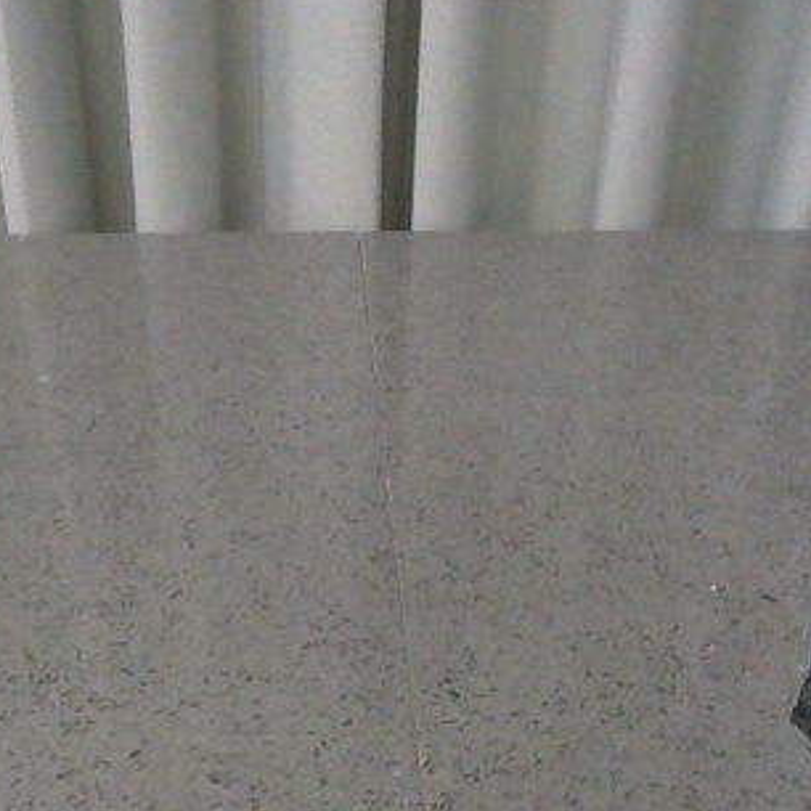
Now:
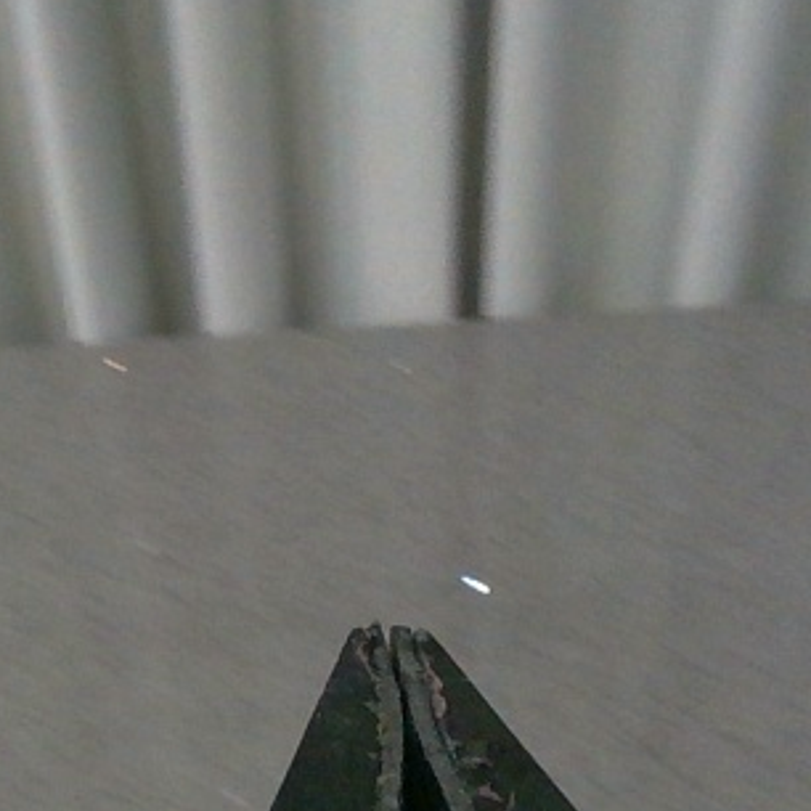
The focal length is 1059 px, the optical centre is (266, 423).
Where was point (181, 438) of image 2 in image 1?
[96, 304]
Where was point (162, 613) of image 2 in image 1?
[49, 427]
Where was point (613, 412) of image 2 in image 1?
[523, 300]
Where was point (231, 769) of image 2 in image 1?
[92, 542]
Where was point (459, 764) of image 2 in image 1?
on the gripper
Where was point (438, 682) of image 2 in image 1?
on the gripper
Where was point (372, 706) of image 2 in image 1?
on the gripper
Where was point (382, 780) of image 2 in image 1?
on the gripper
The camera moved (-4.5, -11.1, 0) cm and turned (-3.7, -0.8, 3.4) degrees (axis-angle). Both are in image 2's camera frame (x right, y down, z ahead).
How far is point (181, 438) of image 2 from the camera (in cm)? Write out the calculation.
In image 1: (96, 304)
Lens distortion: small
With the camera's turn undone = (96, 304) rotated by (3.7, 0.8, -3.4) degrees = (101, 244)
Shift in y = 244 − 438 = -194 px
Pixels from centre = 244 − 423 = -179 px
Depth = (focal length × move down − pixels from centre × move ahead) ÷ shift = (1059 × (-11.1) − (-179) × 0) ÷ (-194) = (-11754.9 − 0) ÷ (-194) = -11754.9 ÷ (-194) = 60.6 cm
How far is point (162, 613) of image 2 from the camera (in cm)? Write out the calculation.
In image 1: (49, 427)
Lens distortion: small
With the camera's turn undone = (49, 427) rotated by (3.7, 0.8, -3.4) degrees = (63, 371)
Shift in y = 371 − 613 = -242 px
Pixels from centre = 371 − 423 = -52 px
Depth = (focal length × move down − pixels from centre × move ahead) ÷ shift = (1059 × (-11.1) − (-52) × 0) ÷ (-242) = (-11754.9 − 0) ÷ (-242) = -11754.9 ÷ (-242) = 48.6 cm
